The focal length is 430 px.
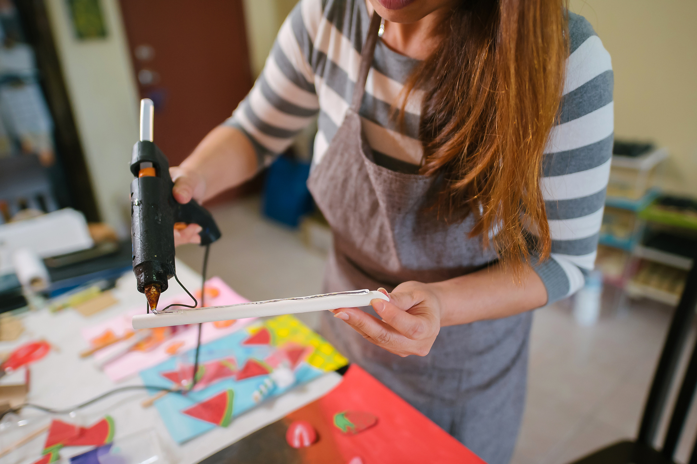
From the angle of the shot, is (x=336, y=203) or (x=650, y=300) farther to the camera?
(x=650, y=300)

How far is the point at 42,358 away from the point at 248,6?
9.97 feet

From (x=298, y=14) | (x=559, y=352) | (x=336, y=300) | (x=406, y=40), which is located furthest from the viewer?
(x=559, y=352)

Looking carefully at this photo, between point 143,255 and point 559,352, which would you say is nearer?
point 143,255

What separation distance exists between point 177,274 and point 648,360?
6.07 feet

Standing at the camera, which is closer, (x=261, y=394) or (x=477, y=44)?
(x=477, y=44)

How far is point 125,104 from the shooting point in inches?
107

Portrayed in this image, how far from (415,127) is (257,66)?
3.01 metres

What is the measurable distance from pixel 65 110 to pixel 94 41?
17.3 inches

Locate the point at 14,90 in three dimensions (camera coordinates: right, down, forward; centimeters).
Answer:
(-181, -77, 235)

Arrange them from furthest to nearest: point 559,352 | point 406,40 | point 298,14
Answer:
point 559,352, point 298,14, point 406,40

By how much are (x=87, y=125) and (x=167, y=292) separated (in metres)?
2.15

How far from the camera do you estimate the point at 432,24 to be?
600mm

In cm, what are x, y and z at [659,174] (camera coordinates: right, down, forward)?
(145, -27, 202)

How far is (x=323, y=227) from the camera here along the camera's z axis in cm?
263

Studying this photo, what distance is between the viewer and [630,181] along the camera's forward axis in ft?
6.20

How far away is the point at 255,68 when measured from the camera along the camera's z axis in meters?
3.31

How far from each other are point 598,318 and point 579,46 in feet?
6.14

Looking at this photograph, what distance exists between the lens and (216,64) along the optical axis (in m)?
3.11

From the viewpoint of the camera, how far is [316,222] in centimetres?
270

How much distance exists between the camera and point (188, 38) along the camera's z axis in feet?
9.64

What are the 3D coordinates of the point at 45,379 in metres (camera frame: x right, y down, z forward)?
(-0.51, 0.25, 0.72)

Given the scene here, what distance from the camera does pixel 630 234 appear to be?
6.35 ft
